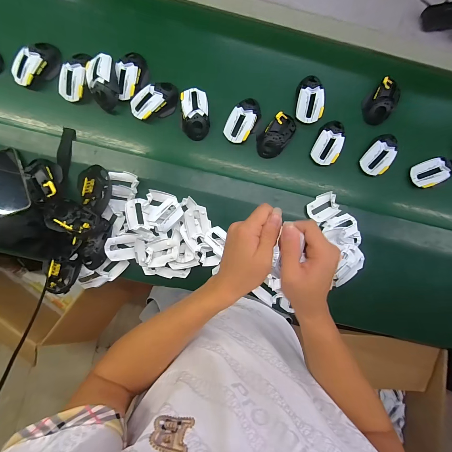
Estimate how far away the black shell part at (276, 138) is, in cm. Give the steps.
Edge pixels: (292, 117), (259, 156)
Real size ≈ 12.7 cm
Apparent size = √((292 − 259)² + (156 − 117)²) = 51 px
Focal length ≈ 240 px
Distance from the camera = focal length × real size / apparent size = 240 × 12.7 / 51 = 59.8 cm
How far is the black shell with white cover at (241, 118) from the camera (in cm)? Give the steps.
Edge pixels: (254, 99), (229, 141)
Real size ≈ 12.3 cm
Apparent size = √((254 − 229)² + (141 − 99)²) = 49 px
Distance from the camera = focal length × real size / apparent size = 240 × 12.3 / 49 = 60.2 cm
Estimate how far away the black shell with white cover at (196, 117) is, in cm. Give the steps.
Edge pixels: (193, 87), (197, 141)
Real size ≈ 13.1 cm
Apparent size = √((197 − 193)² + (141 − 87)²) = 54 px
Distance from the camera = focal length × real size / apparent size = 240 × 13.1 / 54 = 58.2 cm
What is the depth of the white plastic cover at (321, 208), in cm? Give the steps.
Edge pixels: (306, 213), (336, 196)
Real size ≈ 8.6 cm
Apparent size = √((336 − 306)² + (213 − 196)²) = 34 px
Distance from the camera = focal length × real size / apparent size = 240 × 8.6 / 34 = 60.7 cm
